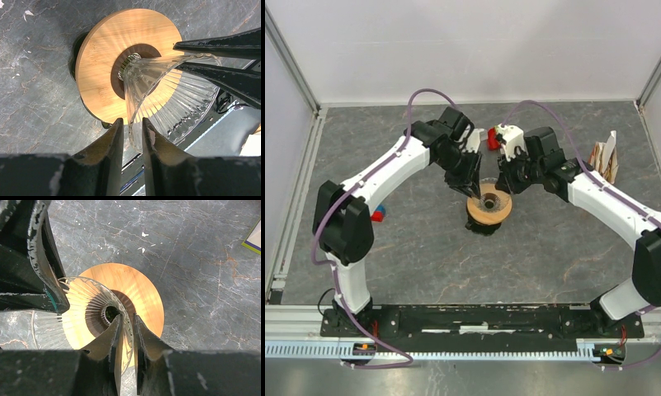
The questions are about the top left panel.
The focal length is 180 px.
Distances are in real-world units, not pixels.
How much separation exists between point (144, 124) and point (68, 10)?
0.552ft

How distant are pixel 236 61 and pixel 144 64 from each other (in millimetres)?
367

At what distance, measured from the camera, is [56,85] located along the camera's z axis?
9.57 inches

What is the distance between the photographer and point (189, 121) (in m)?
0.16

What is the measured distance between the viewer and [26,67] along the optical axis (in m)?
0.22

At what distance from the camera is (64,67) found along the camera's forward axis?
0.24 meters

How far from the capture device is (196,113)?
160 millimetres

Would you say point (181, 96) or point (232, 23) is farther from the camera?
point (232, 23)

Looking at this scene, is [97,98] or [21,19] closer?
[97,98]

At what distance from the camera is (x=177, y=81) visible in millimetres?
160

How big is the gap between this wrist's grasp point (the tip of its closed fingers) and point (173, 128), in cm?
4.4

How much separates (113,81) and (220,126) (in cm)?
47.5

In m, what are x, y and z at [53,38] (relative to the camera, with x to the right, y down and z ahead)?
(-0.093, -0.071, 0.214)

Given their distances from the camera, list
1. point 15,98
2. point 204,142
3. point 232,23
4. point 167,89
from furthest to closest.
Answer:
point 204,142
point 232,23
point 15,98
point 167,89

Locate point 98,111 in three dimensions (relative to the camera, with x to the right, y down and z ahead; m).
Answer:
(-0.031, 0.013, 0.174)

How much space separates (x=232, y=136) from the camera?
61.1cm

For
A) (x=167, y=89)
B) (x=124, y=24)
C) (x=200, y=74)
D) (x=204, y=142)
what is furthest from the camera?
(x=204, y=142)

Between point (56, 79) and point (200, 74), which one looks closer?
point (200, 74)

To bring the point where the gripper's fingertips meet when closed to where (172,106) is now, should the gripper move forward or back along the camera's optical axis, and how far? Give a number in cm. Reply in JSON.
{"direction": "forward", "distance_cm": 2.0}

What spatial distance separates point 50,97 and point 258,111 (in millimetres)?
680

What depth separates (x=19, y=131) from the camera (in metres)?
0.25

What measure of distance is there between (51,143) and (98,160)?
25.2cm

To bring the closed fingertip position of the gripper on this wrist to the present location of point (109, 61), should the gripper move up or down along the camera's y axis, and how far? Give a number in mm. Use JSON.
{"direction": "up", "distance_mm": 51}

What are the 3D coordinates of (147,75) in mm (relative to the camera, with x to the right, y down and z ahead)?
(12, -16, 124)

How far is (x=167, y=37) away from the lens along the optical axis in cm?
16.8

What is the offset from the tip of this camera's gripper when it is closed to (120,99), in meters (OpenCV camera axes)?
(-0.011, -0.017, 0.029)

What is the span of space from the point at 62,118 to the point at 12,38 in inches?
4.95
